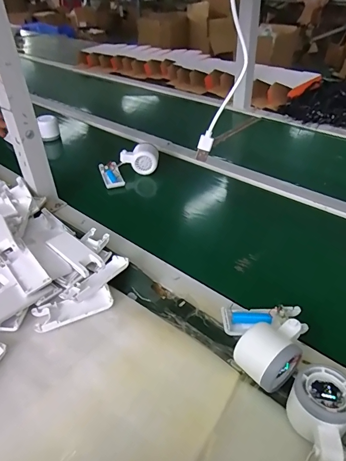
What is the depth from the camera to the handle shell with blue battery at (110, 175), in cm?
80.2
